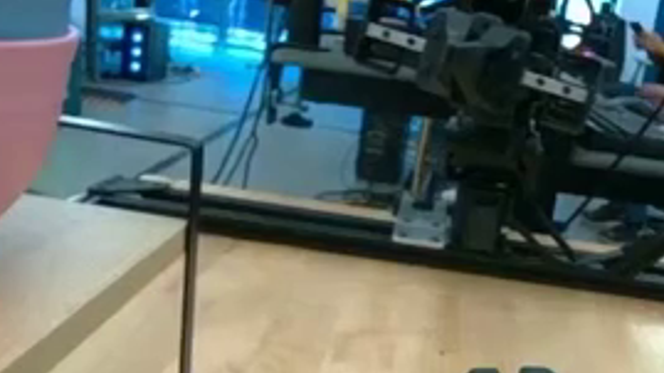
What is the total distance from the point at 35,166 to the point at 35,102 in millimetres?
32

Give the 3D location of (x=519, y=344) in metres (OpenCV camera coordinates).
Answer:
(0.145, 0.122, 0.599)

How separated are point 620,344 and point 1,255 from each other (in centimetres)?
49.9

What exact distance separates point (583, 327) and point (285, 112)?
25.78 inches

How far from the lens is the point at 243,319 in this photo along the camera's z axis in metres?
0.591

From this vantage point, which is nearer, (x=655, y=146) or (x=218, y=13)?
(x=655, y=146)

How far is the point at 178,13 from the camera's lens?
512.1cm

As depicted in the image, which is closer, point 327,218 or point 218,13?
point 327,218

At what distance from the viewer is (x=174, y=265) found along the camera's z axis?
2.211 ft

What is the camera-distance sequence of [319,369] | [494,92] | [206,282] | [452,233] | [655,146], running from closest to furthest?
[319,369] < [494,92] < [206,282] < [452,233] < [655,146]

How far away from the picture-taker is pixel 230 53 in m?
5.052

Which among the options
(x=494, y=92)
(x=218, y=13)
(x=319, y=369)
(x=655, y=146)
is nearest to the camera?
(x=319, y=369)

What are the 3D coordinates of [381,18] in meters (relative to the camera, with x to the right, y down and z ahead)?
(0.072, -0.229, 1.135)

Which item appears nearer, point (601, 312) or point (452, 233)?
point (601, 312)

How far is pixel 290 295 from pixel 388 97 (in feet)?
1.687

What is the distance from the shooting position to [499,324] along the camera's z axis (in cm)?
63.5

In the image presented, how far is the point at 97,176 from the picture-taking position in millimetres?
840

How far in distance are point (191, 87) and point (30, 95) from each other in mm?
5059

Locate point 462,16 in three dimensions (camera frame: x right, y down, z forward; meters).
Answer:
(0.098, -0.124, 0.597)

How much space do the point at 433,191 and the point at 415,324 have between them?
0.906 feet

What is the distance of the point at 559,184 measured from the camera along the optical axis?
1101mm

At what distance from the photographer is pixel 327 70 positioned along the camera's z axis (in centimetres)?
112.1

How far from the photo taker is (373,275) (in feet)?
2.352
